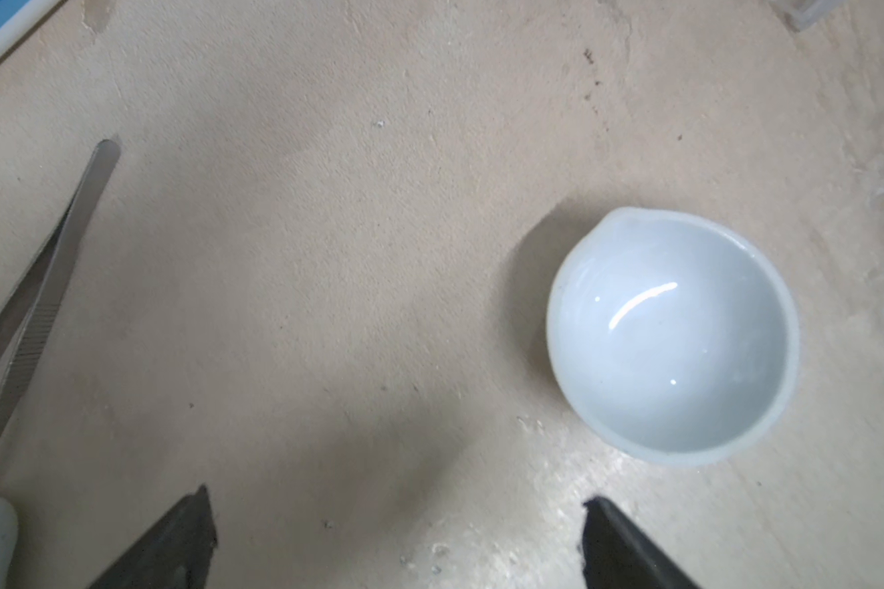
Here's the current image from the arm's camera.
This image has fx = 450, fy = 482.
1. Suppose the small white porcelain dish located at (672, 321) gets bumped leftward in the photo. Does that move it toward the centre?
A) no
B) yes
B) yes
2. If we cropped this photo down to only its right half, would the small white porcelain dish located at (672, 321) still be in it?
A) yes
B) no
A) yes
